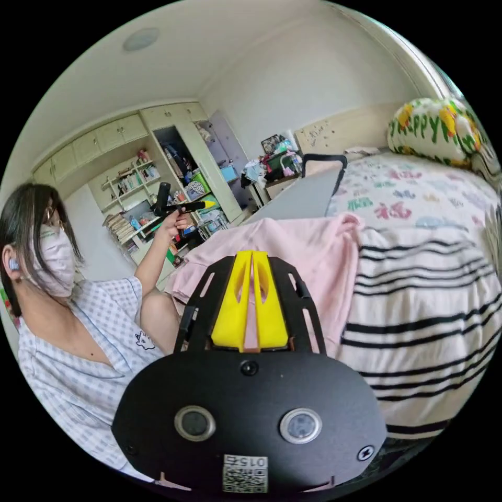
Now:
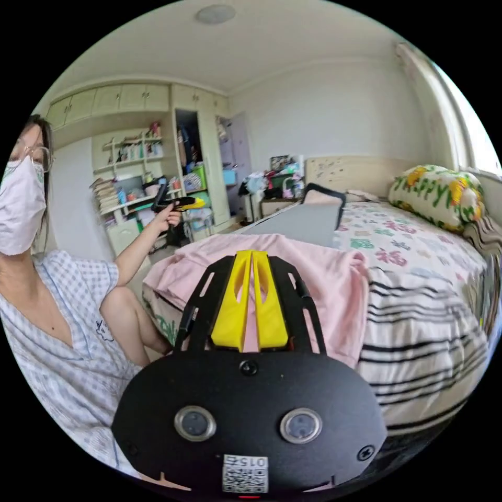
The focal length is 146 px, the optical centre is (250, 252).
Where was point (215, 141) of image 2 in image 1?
[203, 146]
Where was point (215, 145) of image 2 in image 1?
[205, 149]
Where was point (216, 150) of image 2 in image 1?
[207, 153]
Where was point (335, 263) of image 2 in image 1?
[319, 233]
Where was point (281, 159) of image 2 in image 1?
[271, 140]
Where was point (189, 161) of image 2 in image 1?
[185, 172]
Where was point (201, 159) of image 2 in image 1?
[196, 167]
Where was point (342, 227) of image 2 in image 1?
[341, 190]
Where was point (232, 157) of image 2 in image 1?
[225, 154]
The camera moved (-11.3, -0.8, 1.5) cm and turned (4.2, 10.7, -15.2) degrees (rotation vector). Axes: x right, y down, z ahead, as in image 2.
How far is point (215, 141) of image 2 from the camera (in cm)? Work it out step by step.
In image 1: (203, 146)
Lens distortion: too large to triangulate
Depth: about 229.0 cm
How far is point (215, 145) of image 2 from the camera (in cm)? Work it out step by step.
In image 1: (205, 149)
Lens distortion: too large to triangulate
Depth: about 232.5 cm
